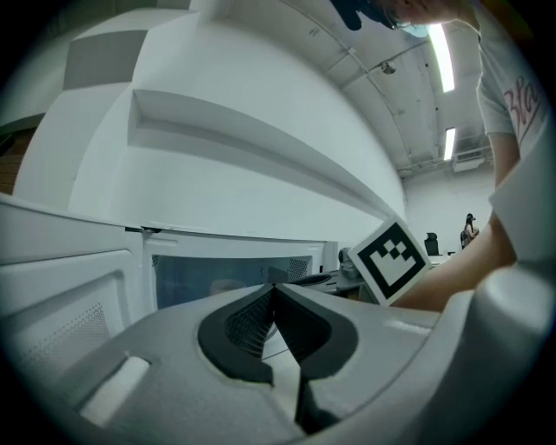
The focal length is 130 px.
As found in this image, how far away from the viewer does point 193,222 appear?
450 mm

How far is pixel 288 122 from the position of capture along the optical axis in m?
0.55

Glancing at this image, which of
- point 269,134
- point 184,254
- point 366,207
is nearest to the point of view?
point 184,254

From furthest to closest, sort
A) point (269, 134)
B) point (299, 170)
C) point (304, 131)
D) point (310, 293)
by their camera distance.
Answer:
point (299, 170) → point (304, 131) → point (269, 134) → point (310, 293)

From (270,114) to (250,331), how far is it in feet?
2.28

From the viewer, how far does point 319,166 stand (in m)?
0.79

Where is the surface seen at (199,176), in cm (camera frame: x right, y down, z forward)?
(-31.1, -17.4, 47.5)

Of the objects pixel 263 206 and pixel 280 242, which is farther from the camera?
pixel 263 206

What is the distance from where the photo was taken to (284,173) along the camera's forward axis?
71.3 centimetres

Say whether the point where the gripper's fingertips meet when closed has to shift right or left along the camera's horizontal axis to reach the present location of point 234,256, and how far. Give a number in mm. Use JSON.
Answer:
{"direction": "left", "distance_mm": 69}

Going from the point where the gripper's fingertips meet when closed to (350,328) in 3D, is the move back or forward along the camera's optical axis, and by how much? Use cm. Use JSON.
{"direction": "back", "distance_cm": 6.5}

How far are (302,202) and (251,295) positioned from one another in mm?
720

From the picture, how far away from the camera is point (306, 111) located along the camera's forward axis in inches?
25.71

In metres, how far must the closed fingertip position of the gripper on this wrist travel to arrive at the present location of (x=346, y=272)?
0.07

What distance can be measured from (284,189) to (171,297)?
0.66 m

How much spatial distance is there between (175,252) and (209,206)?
384mm

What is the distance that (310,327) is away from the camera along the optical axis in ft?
0.20

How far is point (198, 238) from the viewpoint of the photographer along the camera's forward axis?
159 mm

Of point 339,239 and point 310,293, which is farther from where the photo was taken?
point 339,239

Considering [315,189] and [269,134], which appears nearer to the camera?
[269,134]

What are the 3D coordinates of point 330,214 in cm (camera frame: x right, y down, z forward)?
(39.5, -3.8, 90.3)

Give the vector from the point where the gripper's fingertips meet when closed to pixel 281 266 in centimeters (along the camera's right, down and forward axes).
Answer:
(0.9, 8.1, 25.1)

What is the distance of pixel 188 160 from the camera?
45.5cm

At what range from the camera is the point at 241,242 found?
192mm

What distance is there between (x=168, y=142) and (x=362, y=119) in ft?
7.98

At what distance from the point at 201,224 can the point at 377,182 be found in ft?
5.55

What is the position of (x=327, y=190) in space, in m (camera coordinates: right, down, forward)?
(0.376, -0.212, 0.912)
